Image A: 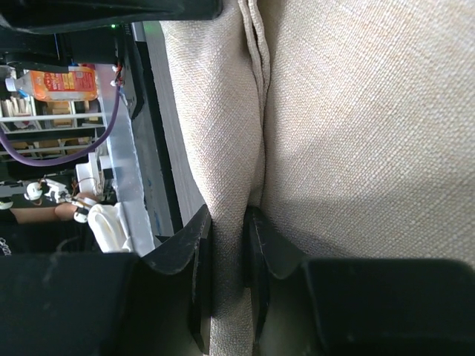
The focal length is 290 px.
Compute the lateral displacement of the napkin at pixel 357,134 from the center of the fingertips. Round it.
4 centimeters to the right

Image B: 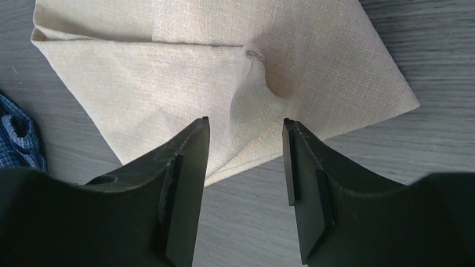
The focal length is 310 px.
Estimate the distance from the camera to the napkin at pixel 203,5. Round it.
18 centimeters

